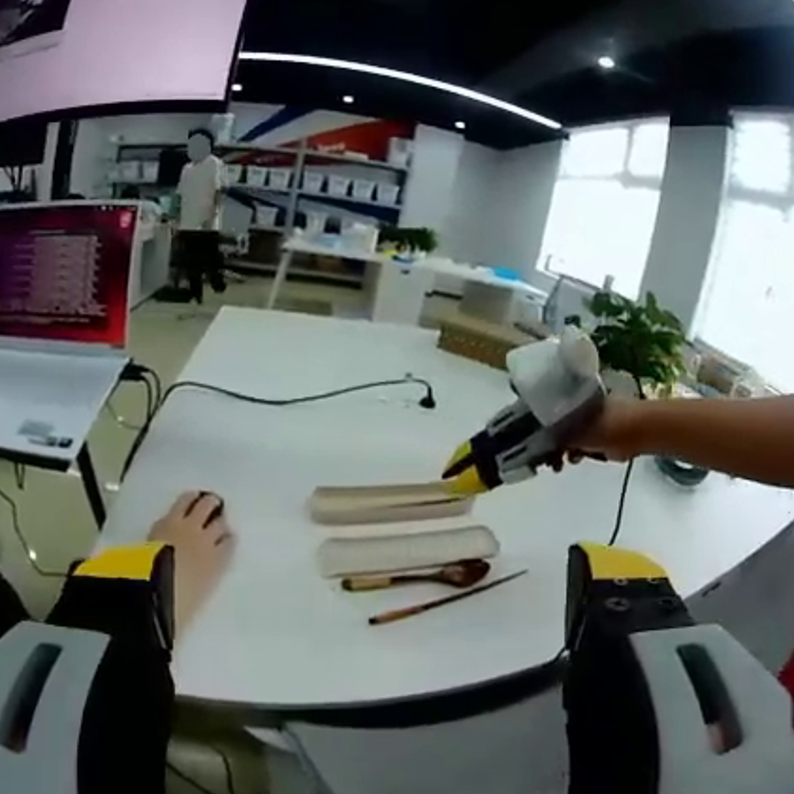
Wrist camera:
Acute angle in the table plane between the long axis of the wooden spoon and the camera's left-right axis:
9°
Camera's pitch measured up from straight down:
64°
